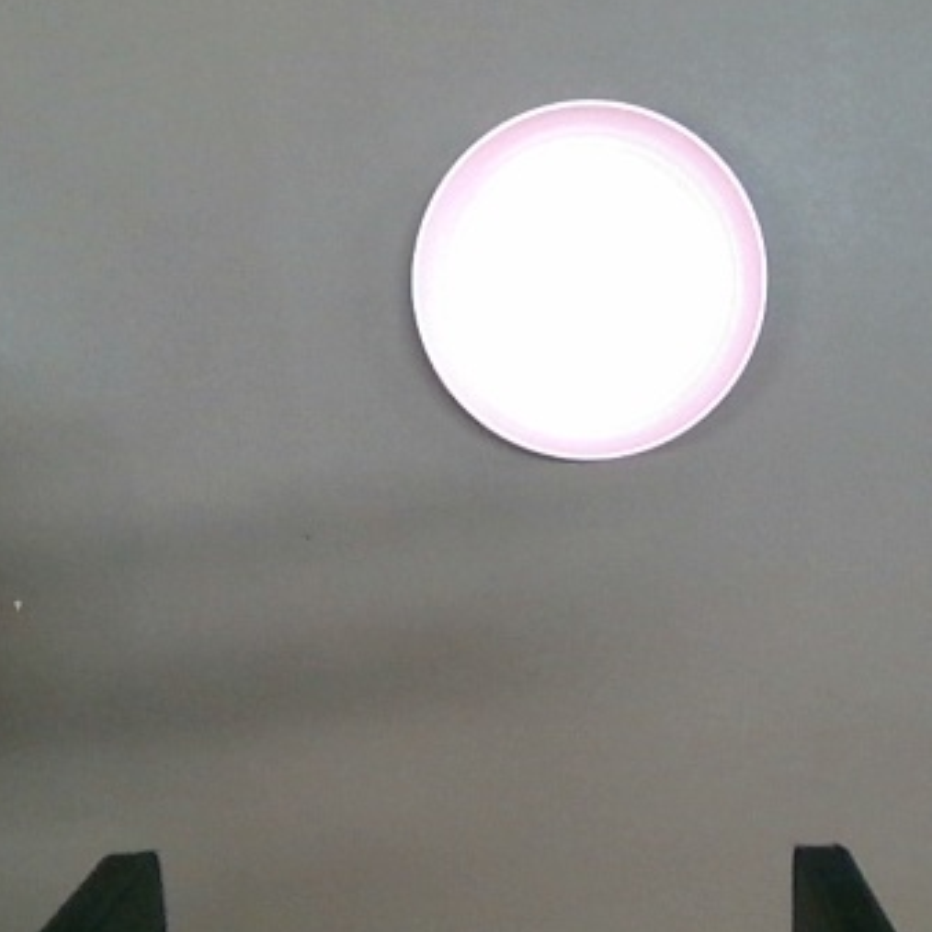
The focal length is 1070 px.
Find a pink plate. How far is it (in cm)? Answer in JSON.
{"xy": [591, 279], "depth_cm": 60.2}
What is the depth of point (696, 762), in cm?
65.4
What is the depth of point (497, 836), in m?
0.66
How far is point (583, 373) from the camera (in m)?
0.61
